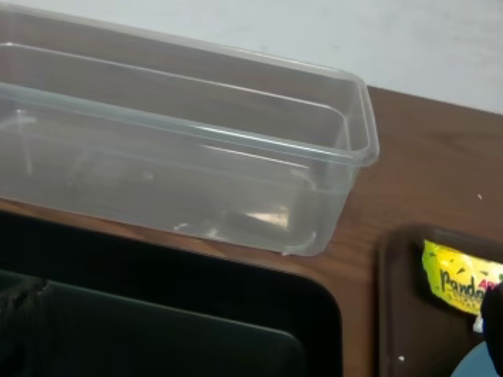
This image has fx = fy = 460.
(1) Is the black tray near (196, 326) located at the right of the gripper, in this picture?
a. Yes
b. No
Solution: b
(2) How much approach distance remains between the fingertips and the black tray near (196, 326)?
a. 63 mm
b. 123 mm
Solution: b
